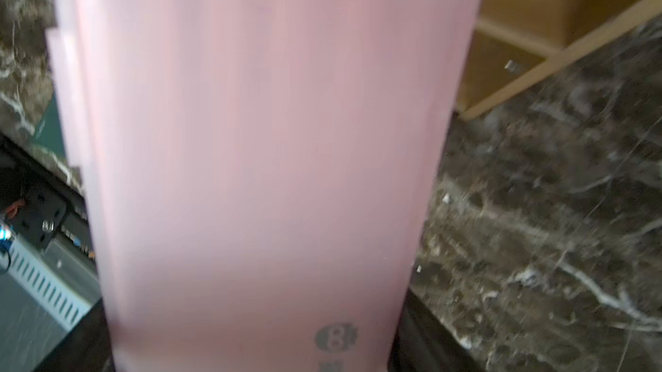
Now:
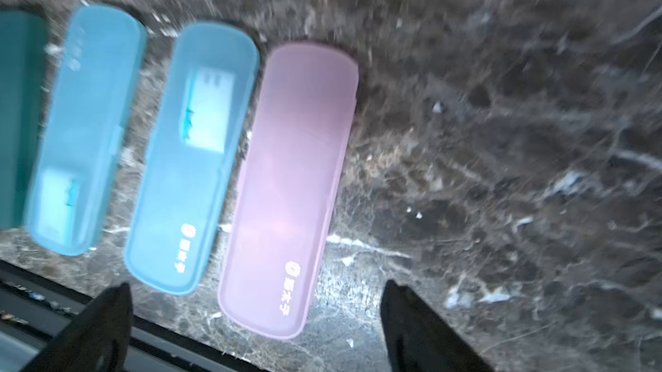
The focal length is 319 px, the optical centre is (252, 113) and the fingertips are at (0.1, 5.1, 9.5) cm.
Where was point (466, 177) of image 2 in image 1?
[456, 252]
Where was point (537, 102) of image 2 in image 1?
[514, 216]
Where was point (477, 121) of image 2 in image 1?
[472, 216]
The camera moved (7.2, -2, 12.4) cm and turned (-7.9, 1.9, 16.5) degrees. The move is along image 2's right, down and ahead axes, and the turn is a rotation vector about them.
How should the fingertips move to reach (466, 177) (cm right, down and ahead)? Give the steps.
In image 1: (456, 252)
Lens distortion: small, but non-square pixels can throw off triangulation
Estimated depth ≈ 24.1 cm
Right of the camera ≈ 16.1 cm
Down from the camera ≈ 4.5 cm
Offset = (right, down, depth) - fingertips = (16.1, 4.5, 24.1) - (0.1, 5.1, 9.5) = (16.0, -0.6, 14.6) cm
Would closing now pinch that exact spot? no
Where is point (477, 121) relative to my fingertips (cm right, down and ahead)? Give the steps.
In image 1: (472, 216)
Lens distortion: small, but non-square pixels can throw off triangulation
Estimated depth ≈ 24.0 cm
Right of the camera = (x - centre x) · depth / focal length = (477 - 252) · 24.0 / 319 = 16.9 cm
Down from the camera = (y - centre y) · depth / focal length = (121 - 113) · 24.0 / 319 = 0.6 cm
Offset = (right, down, depth) - fingertips = (16.9, 0.6, 24.0) - (0.1, 5.1, 9.5) = (16.8, -4.5, 14.5) cm
Would closing now pinch that exact spot? no
